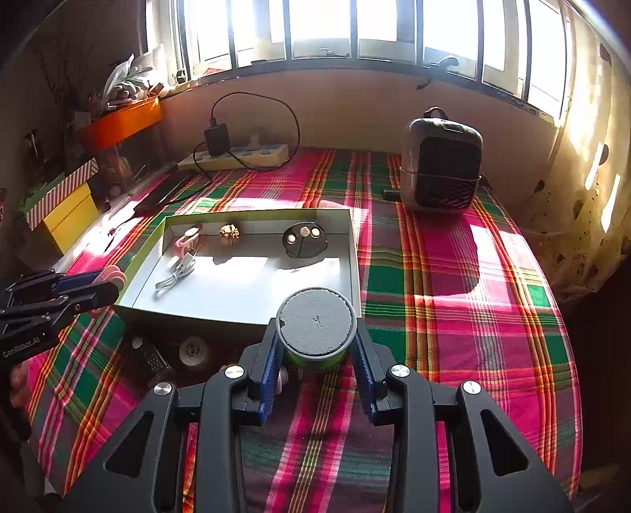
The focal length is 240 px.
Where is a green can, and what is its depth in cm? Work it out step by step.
Pixel: (316, 321)
Opposite edges: (278, 310), (349, 344)
Size in pixels = √((349 − 278)² + (344 − 310)²) = 79 px
Physical size ≈ 3.3 cm
Depth = focal length × physical size ÷ size in pixels = 240 × 3.3 ÷ 79 = 10.0 cm
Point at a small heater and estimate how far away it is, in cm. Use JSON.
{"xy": [441, 157], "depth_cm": 25.0}
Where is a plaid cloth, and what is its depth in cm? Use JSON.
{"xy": [456, 294], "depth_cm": 21.6}
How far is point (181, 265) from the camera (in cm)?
24.4
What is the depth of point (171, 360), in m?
0.177
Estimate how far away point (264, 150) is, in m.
0.456
